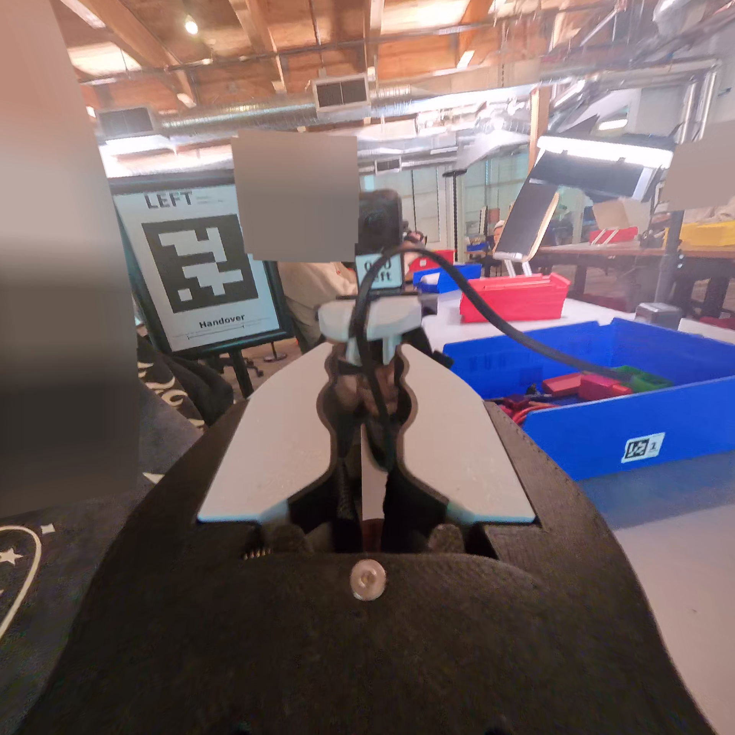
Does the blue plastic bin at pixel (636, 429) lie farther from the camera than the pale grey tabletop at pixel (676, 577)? Yes.
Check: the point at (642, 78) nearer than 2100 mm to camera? No.
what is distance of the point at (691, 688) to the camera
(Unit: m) Around 0.177 m.
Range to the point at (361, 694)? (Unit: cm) Around 3.9 cm.
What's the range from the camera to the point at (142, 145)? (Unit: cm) Around 400.9 cm.
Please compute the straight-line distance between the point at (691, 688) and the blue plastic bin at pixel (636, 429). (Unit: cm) Around 18.6 cm.
